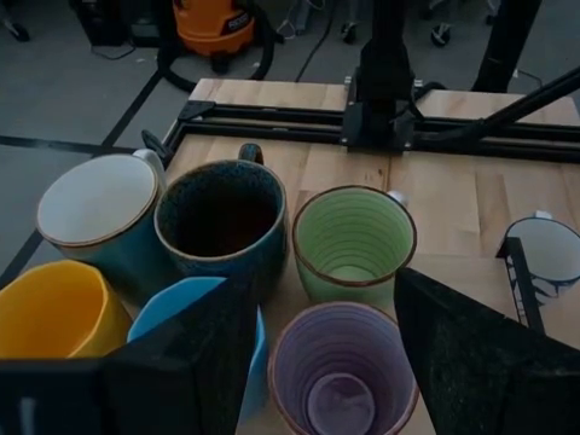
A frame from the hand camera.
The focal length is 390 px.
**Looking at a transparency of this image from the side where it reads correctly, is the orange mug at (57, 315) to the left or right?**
Left

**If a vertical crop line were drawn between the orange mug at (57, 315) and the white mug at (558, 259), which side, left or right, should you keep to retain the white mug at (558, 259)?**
Right

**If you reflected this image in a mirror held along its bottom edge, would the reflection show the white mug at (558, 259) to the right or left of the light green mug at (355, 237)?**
Right

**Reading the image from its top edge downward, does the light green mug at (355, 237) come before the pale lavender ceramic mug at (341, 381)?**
Yes

